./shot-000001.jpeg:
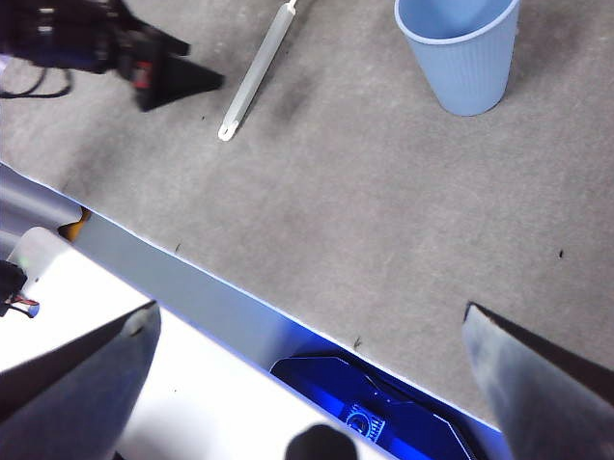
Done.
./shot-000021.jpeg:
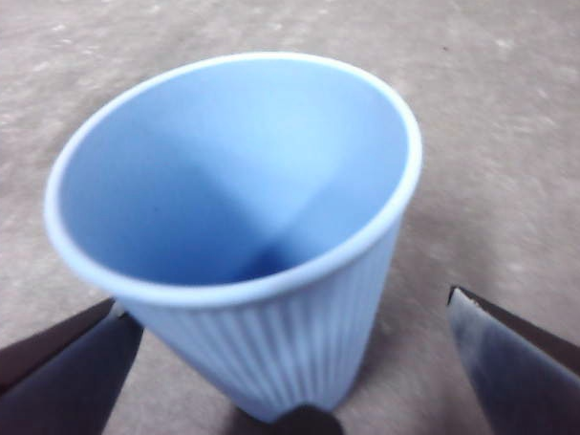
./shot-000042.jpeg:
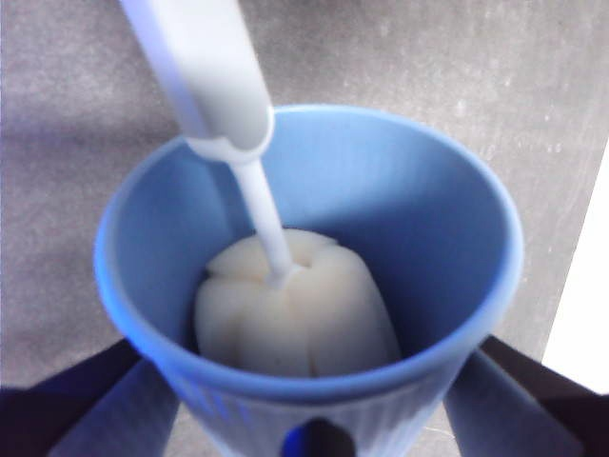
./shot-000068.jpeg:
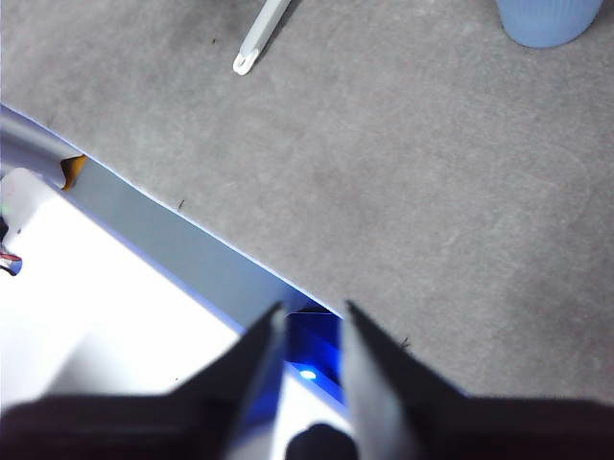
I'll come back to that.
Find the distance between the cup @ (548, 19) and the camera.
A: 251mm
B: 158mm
A
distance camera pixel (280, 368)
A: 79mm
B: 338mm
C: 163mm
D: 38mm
C
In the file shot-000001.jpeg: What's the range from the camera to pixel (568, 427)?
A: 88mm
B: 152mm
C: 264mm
A
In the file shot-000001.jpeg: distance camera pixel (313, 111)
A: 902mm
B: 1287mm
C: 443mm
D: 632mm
C
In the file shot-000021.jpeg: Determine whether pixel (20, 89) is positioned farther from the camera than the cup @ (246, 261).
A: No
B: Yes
B
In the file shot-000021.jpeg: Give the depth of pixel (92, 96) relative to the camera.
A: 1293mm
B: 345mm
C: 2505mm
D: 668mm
B
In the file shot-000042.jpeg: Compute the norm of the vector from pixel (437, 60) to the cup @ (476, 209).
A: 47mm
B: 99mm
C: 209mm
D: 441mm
C
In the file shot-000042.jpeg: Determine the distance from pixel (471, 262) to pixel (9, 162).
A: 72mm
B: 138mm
B
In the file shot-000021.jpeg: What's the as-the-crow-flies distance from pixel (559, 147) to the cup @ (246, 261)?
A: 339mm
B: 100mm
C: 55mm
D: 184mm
D
